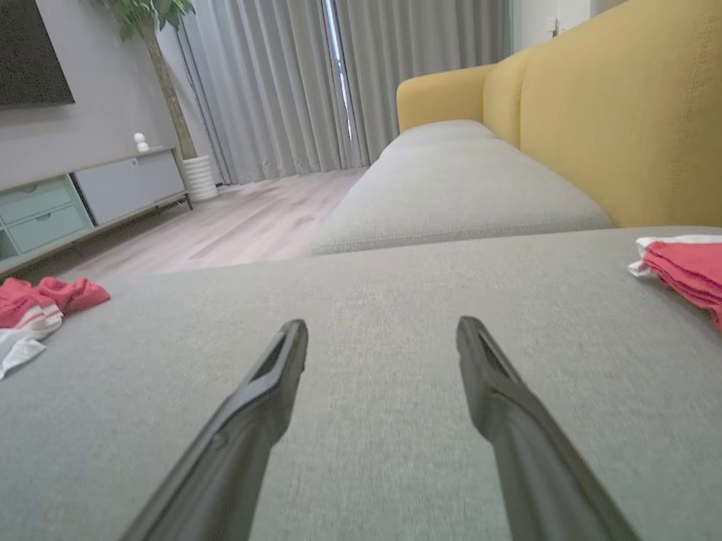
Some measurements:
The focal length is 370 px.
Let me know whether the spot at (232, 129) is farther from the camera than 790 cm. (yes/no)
no

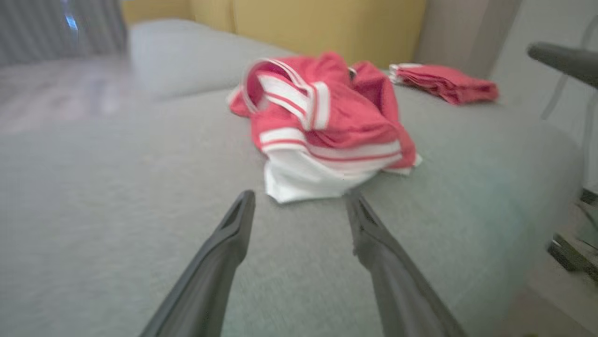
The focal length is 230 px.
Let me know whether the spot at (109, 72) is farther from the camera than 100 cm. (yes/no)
yes

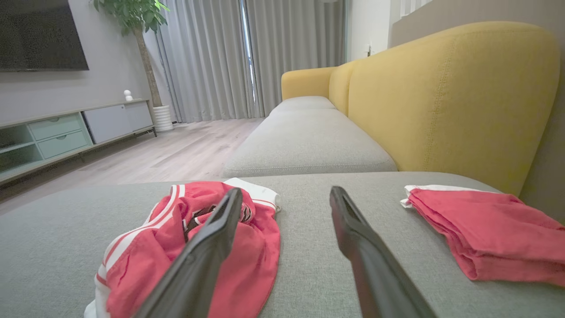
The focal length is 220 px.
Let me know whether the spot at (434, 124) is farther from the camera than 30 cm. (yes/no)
yes

